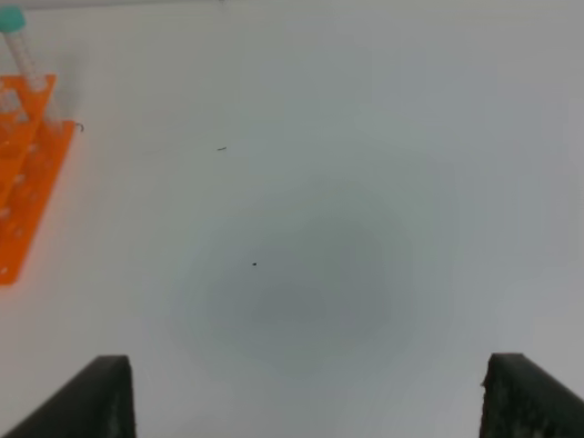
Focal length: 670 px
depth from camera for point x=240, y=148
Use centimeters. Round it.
54 centimeters
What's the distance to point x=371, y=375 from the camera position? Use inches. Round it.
16 inches
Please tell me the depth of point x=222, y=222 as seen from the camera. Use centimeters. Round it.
49 centimeters
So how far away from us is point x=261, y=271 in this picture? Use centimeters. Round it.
46 centimeters
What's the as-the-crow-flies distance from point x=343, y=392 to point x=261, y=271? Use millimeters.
103 millimeters
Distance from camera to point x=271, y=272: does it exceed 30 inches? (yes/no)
No
